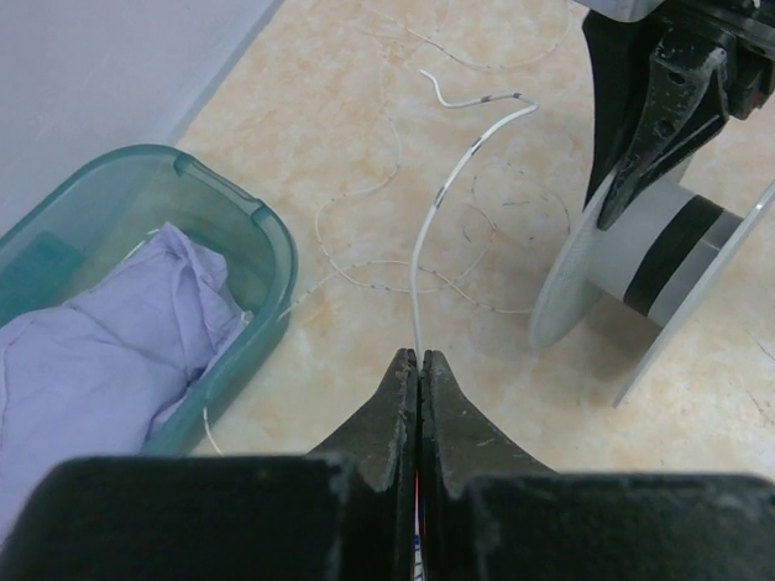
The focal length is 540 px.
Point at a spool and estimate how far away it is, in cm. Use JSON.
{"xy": [650, 262], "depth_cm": 30.4}
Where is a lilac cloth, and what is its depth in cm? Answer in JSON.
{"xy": [90, 365], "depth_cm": 38.0}
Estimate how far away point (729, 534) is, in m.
0.032
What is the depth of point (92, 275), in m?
0.509
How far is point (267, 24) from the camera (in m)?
0.644
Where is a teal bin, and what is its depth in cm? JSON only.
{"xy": [145, 186], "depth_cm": 48.8}
